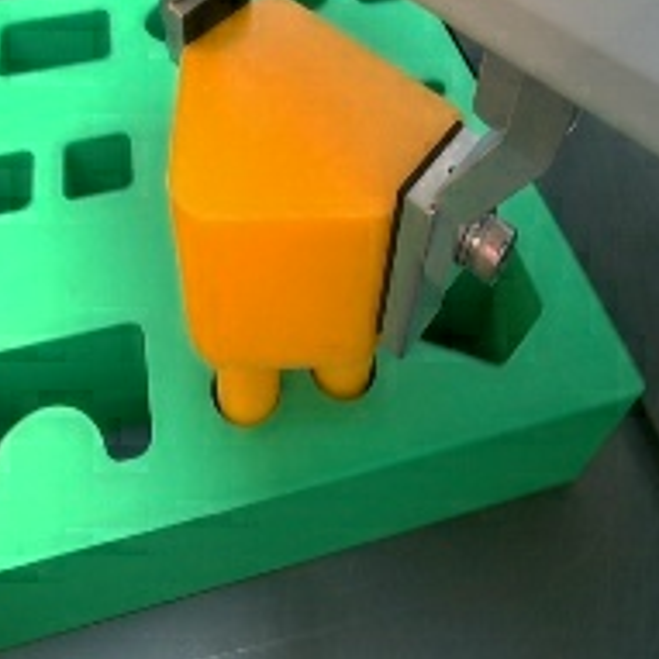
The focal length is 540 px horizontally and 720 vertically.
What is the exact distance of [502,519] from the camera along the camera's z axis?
0.698ft

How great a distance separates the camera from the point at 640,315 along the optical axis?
0.240 meters

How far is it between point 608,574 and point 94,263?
8.20 inches

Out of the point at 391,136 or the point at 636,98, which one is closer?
the point at 636,98

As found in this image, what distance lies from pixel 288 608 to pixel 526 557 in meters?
0.090

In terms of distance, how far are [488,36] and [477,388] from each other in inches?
4.53

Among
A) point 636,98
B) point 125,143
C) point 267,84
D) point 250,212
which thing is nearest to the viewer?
point 636,98

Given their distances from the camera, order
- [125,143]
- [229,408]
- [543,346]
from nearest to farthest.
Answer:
[229,408]
[543,346]
[125,143]

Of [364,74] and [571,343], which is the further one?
[571,343]

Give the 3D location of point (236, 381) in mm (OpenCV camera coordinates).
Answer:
(-26, 11, 150)

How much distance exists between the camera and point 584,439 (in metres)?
0.196

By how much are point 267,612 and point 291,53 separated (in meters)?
0.139

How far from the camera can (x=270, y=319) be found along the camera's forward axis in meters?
0.127

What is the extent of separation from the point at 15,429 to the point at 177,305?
0.060m

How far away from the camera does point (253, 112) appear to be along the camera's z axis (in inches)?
4.86

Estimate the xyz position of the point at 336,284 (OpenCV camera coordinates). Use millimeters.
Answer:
(1, -8, 121)

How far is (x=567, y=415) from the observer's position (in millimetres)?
178

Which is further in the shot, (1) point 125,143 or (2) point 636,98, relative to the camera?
(1) point 125,143

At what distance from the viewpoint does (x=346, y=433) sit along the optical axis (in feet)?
0.549

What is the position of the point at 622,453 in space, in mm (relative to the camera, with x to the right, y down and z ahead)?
(119, 38, 231)

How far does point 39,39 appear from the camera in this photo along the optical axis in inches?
10.53

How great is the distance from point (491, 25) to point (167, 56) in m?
0.214

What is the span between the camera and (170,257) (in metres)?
0.195
